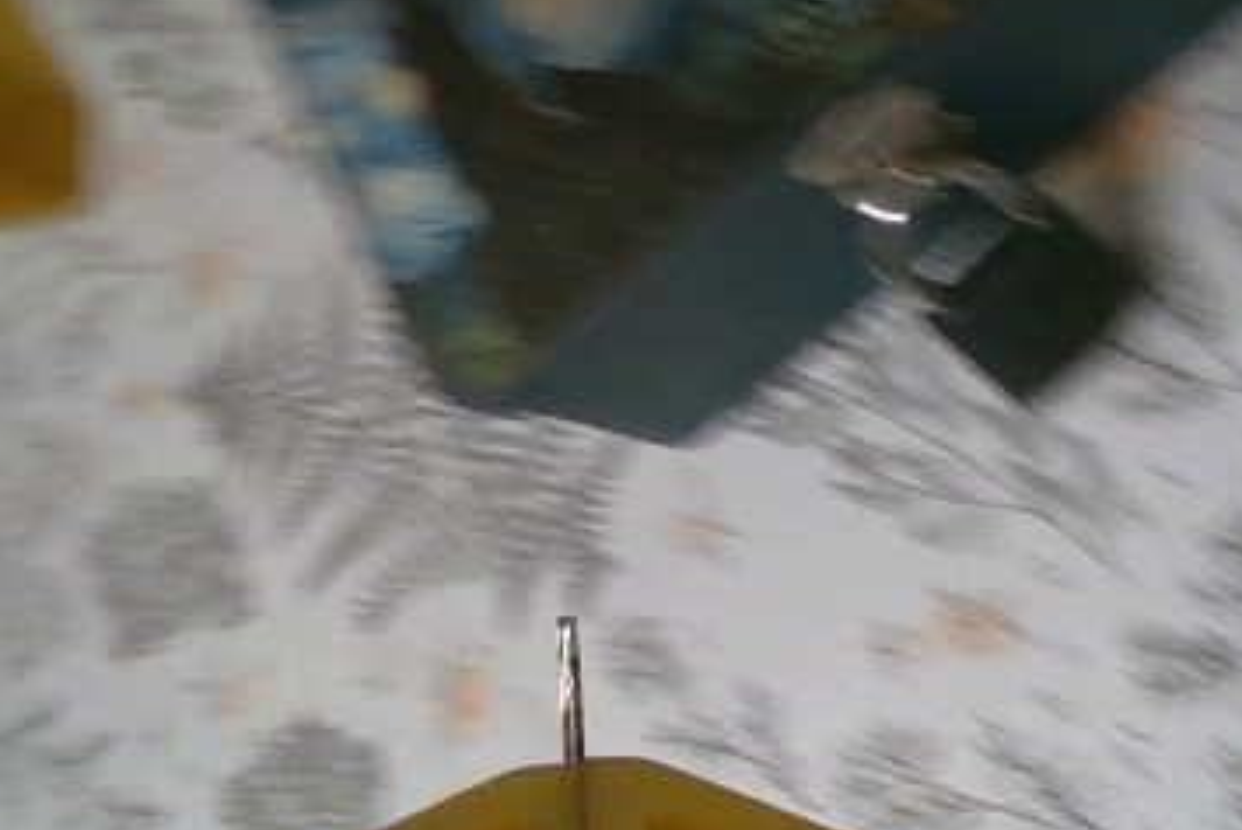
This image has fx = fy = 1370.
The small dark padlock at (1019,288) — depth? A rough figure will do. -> About 9 in.
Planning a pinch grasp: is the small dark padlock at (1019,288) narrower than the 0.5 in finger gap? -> No.
